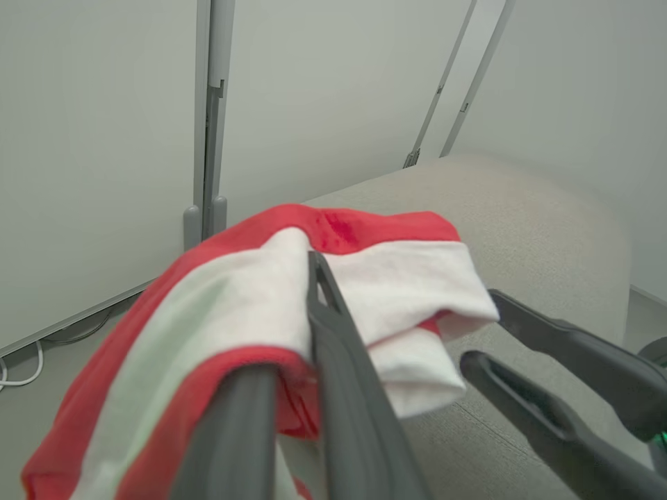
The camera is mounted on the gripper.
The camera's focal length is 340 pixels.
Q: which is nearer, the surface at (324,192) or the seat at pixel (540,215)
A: The seat at pixel (540,215).
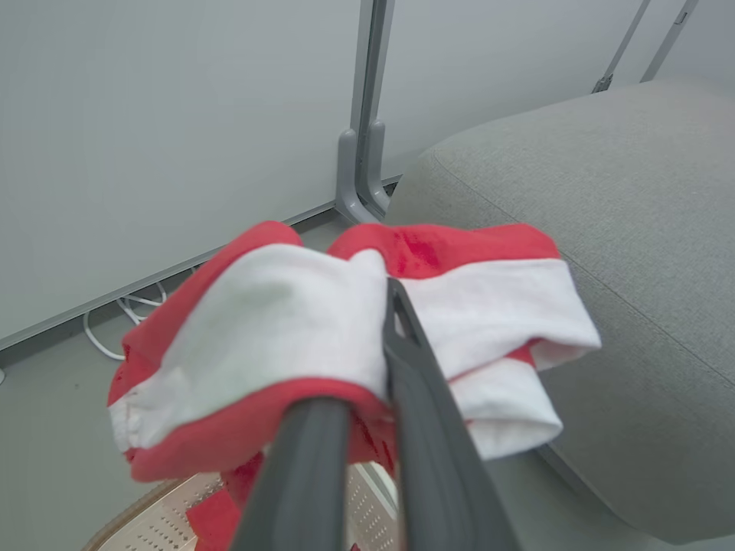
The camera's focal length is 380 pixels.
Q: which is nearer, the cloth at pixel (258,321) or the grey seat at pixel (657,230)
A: The cloth.
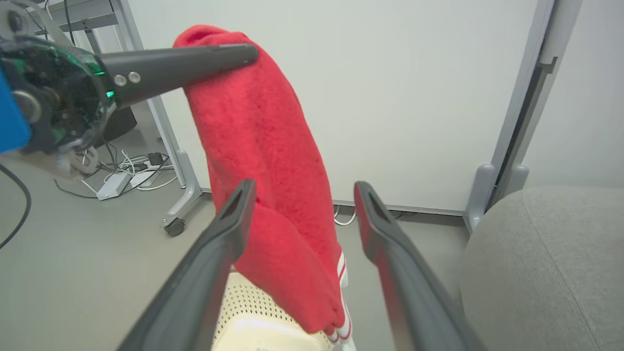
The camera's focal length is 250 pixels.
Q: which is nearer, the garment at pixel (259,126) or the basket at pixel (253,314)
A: The garment.
